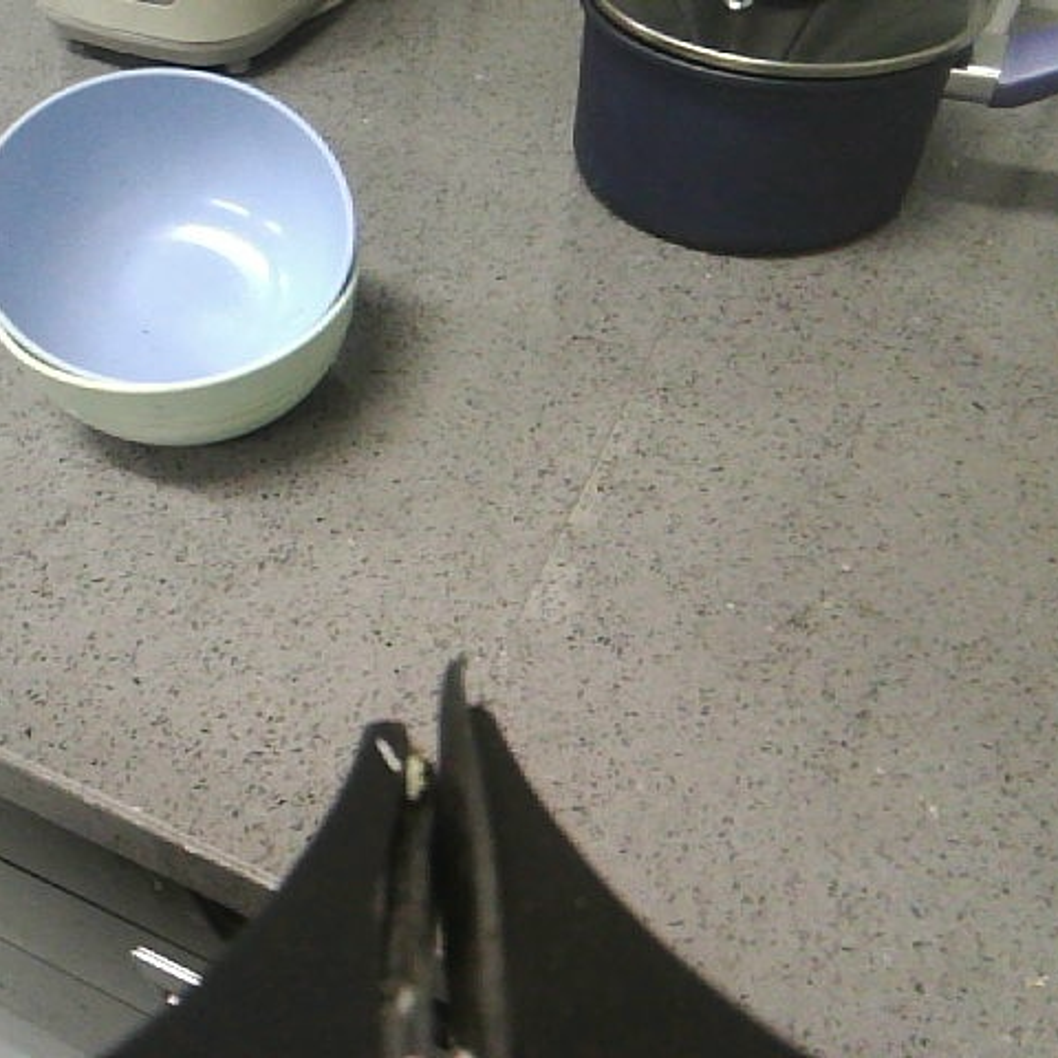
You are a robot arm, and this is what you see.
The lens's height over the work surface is 0.295 m.
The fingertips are 0.186 m off the work surface.
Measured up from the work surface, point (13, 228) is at 0.070 m.
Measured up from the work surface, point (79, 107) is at 0.090 m.
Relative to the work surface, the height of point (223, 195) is 0.050 m.
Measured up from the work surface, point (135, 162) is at 0.066 m.
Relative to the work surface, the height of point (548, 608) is 0.000 m.
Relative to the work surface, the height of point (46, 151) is 0.082 m.
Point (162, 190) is 0.055 m above the work surface.
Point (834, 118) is 0.067 m above the work surface.
